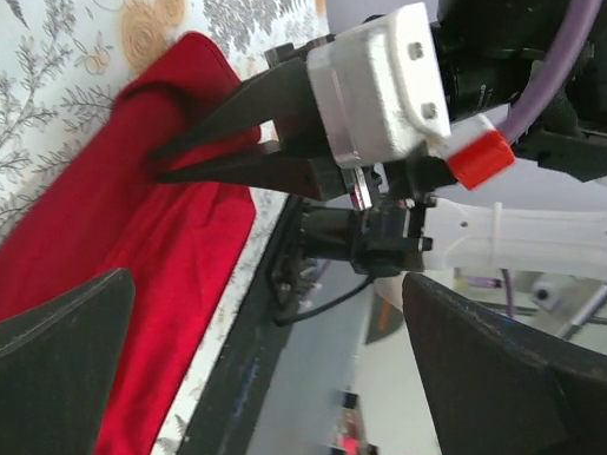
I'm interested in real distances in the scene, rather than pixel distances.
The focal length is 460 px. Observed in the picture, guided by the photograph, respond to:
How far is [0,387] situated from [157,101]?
0.22 metres

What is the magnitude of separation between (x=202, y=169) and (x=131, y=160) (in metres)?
0.04

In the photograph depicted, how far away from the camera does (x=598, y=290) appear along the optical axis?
76.9 cm

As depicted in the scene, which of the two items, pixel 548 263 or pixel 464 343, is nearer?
pixel 464 343

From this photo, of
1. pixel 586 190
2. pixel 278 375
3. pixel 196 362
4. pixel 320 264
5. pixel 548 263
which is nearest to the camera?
pixel 196 362

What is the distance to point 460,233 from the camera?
1.515 feet

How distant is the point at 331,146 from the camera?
0.16 metres

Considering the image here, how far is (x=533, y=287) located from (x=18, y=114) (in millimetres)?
1020

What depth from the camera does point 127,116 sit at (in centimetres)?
24.3

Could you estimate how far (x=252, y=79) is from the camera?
23.2 cm

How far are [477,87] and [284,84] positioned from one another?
10.6 cm

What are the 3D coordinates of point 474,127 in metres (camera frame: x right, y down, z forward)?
(0.057, -0.033, 0.158)

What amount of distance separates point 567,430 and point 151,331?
0.760 feet

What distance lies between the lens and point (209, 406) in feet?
1.23

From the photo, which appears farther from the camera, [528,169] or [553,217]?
[528,169]

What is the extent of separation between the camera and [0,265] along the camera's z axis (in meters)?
0.17

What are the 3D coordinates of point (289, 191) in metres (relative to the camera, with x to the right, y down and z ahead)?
(-0.007, -0.018, 0.233)

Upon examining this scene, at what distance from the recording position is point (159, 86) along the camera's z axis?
262mm

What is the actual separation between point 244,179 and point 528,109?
14.0cm

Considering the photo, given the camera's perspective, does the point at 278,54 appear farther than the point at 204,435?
No

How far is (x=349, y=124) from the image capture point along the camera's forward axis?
6.10 inches

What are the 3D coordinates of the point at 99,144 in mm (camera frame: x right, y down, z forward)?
(-102, -42, 224)

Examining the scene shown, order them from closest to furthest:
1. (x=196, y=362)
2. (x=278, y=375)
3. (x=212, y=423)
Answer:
(x=196, y=362), (x=212, y=423), (x=278, y=375)
